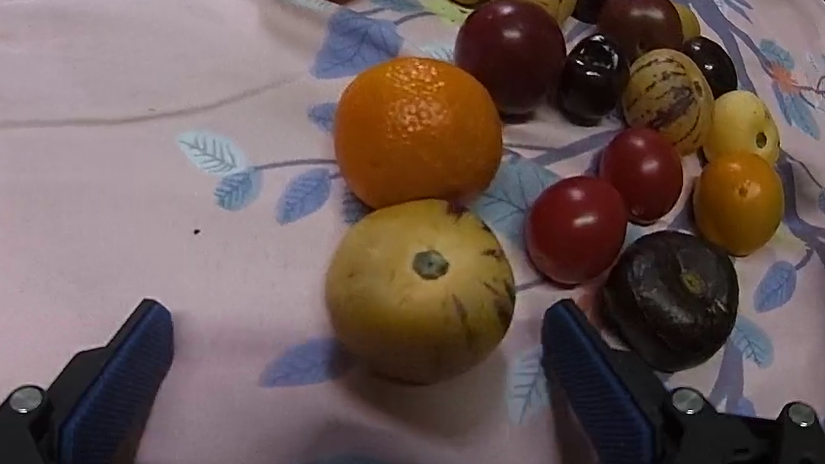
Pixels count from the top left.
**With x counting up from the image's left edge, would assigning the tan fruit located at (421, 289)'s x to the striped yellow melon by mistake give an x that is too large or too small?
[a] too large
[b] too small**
b

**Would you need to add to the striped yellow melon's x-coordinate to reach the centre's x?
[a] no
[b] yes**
a

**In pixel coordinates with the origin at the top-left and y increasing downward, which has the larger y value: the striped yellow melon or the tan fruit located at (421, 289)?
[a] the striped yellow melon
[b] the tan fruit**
b

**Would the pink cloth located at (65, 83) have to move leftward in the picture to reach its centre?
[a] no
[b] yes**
a

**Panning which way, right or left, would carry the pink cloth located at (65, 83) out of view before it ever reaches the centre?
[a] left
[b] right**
b

